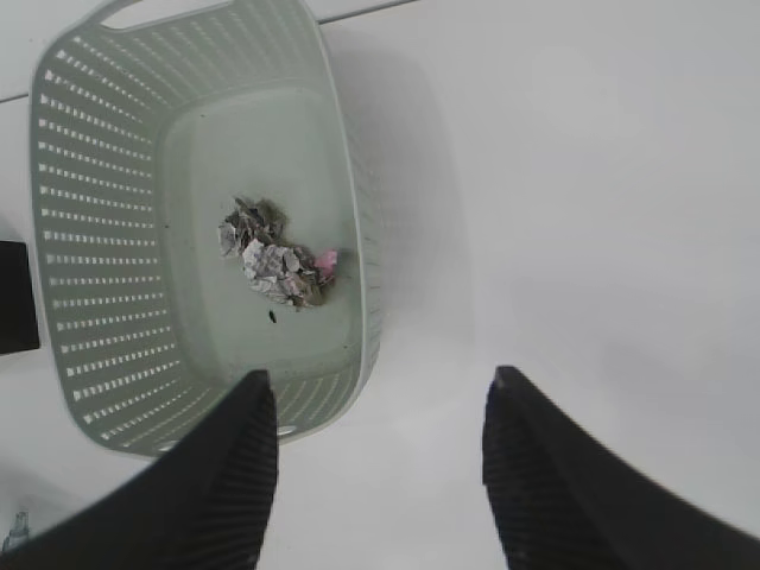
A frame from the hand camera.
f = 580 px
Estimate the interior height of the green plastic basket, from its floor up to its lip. approximately 9 cm
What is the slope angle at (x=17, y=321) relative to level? approximately 89°
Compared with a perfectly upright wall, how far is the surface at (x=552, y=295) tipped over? approximately 90°
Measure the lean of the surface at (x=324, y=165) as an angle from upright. approximately 89°
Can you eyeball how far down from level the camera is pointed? approximately 79°
